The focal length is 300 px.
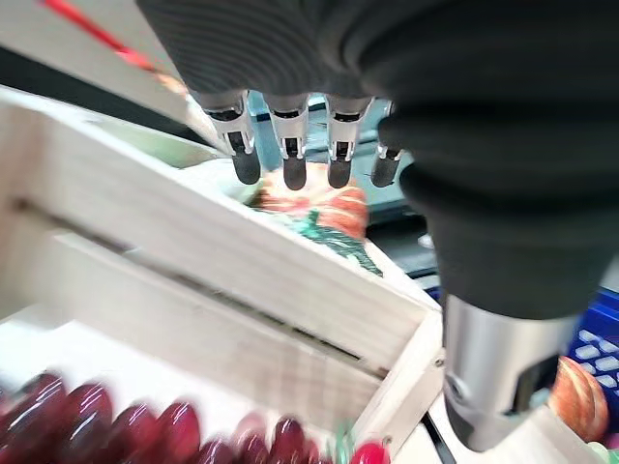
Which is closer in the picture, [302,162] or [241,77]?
[241,77]

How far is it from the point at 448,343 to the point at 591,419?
39.2 cm

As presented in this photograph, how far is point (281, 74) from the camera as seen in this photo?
72mm

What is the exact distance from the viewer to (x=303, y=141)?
16.1 centimetres

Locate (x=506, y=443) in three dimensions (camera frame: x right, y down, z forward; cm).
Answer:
(11.1, 11.2, 17.6)

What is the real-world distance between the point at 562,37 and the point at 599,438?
0.443 metres

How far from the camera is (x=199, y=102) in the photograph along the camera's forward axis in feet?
0.341

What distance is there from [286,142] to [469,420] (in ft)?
0.453

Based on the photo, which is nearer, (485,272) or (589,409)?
(485,272)

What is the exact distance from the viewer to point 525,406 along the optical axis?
0.063 m

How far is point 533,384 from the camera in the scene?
6.1cm

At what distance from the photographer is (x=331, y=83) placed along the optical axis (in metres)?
0.074

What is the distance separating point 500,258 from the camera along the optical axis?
0.051 meters

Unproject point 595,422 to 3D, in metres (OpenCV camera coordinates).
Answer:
(0.295, 0.181, 0.316)

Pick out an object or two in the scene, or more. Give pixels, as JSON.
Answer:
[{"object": "grapes", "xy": [146, 431]}]

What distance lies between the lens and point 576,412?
0.319 metres

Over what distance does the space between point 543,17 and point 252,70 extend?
0.057 m

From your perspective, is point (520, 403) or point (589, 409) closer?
point (520, 403)
